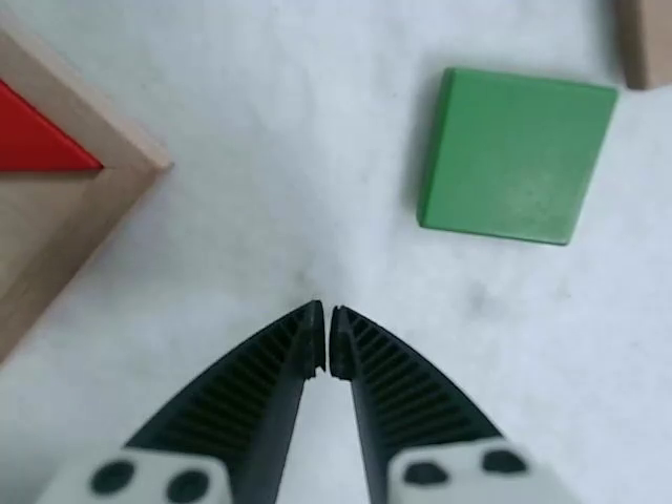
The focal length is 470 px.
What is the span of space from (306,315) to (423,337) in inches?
1.38

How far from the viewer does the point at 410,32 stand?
0.335 ft

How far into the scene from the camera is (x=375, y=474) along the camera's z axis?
0.081 meters

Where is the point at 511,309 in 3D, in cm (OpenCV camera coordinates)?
(4.3, 1.5, 12.7)

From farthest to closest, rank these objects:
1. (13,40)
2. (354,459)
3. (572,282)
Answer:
(354,459), (572,282), (13,40)

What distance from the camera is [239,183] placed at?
11.4cm

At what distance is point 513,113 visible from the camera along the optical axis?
0.099 metres

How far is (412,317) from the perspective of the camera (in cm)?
12.8

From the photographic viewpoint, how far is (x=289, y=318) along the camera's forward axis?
0.117m

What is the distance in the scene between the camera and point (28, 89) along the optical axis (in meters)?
0.107

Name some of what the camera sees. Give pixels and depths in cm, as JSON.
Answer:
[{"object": "green square", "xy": [517, 156], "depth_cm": 10.2}]

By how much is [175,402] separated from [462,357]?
7.8cm

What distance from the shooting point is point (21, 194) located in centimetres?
11.6

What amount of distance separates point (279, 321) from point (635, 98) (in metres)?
0.097

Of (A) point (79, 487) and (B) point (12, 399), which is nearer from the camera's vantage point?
(A) point (79, 487)

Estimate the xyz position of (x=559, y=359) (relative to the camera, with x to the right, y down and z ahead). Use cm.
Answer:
(5.9, 3.0, 13.3)

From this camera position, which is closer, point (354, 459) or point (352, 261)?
point (352, 261)

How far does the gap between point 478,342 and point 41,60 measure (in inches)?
4.97
